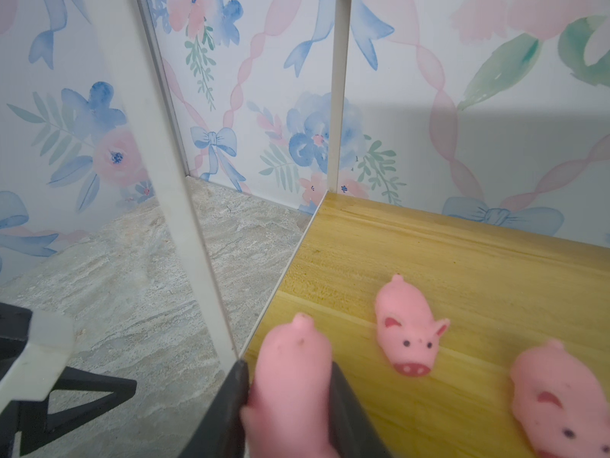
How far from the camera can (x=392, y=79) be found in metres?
0.388

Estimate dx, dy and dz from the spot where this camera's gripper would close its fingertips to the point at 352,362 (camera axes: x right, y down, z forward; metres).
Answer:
(0.035, 0.020, 0.053)

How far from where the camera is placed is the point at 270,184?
586 millimetres

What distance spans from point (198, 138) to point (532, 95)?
24.05 inches

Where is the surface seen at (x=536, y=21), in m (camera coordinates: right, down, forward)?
(0.253, -0.213, 0.304)

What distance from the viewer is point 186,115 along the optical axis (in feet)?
1.955

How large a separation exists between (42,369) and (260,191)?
0.517 m

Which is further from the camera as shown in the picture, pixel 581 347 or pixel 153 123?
pixel 581 347

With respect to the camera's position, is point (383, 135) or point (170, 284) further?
point (383, 135)

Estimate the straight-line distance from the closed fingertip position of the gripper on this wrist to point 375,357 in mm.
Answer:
76

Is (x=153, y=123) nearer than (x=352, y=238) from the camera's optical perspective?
Yes

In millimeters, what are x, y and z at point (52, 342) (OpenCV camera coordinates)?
(-123, 52, 116)

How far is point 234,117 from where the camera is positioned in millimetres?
539

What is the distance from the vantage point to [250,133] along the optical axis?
1.776 feet

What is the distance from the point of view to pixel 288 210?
55.0 cm

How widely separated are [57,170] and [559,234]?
0.835 metres

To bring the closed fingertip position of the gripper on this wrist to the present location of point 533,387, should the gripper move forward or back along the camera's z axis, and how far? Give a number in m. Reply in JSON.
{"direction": "forward", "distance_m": 0.028}

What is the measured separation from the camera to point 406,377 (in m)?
0.143

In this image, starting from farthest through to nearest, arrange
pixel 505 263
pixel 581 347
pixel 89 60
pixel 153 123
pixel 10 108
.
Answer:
pixel 89 60 > pixel 10 108 > pixel 505 263 > pixel 581 347 > pixel 153 123

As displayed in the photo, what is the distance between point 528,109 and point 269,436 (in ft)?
1.444

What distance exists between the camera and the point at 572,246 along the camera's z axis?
228mm

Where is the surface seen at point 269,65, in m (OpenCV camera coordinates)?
(-0.065, -0.273, 0.452)

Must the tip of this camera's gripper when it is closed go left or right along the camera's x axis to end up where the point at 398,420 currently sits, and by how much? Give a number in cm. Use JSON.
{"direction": "right", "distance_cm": 5.3}

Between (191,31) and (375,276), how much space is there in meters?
0.557

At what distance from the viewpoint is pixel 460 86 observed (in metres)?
0.358

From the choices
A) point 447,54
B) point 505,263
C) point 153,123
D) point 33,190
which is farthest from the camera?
point 33,190

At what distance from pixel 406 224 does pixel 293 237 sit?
266 mm
